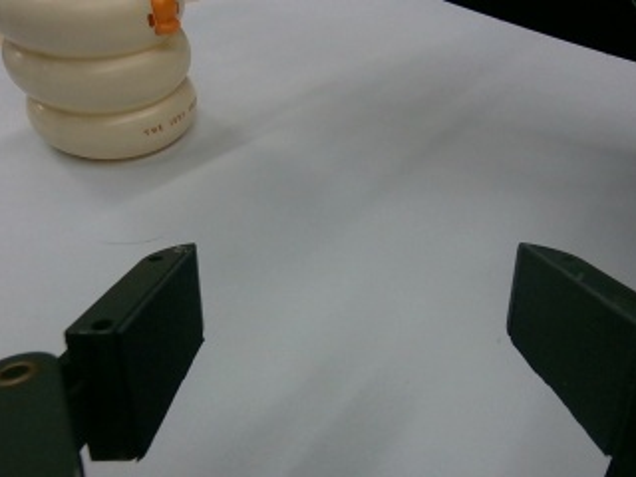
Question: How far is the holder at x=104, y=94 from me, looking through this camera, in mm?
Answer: 228 mm

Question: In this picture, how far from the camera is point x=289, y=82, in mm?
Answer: 362 mm

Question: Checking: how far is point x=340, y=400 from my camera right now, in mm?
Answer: 177 mm

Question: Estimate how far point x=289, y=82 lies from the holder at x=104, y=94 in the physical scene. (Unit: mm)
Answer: 170 mm

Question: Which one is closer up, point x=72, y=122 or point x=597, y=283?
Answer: point x=597, y=283

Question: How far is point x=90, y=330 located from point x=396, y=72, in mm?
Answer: 368 mm

